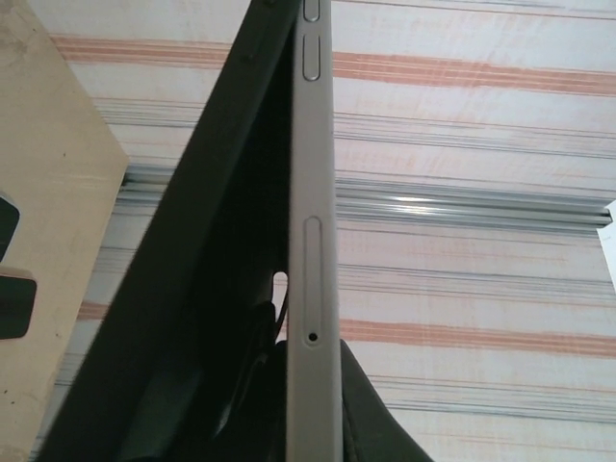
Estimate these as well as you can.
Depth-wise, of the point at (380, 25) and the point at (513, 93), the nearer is the point at (380, 25).
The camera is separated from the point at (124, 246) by 69.9 centimeters.
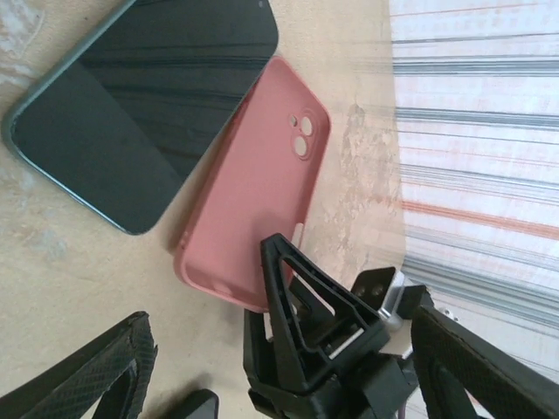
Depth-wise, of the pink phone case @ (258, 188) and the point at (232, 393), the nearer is the pink phone case @ (258, 188).
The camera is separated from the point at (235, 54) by 17.9 centimeters.
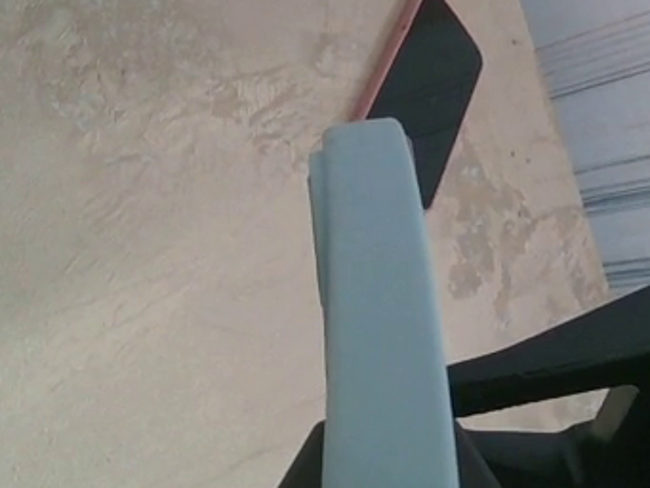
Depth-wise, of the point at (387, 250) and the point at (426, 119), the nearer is the point at (387, 250).
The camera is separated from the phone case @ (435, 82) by 46.0 centimeters.
